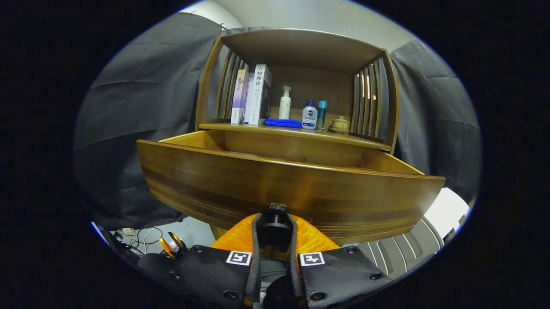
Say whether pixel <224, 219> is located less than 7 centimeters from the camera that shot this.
no
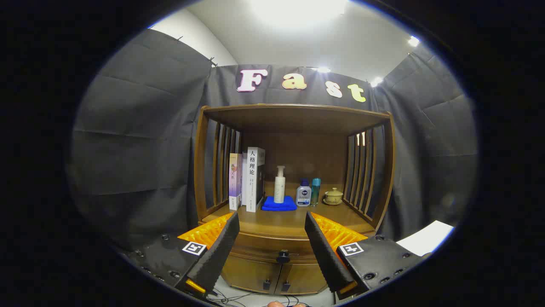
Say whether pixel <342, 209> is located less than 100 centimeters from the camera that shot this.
yes
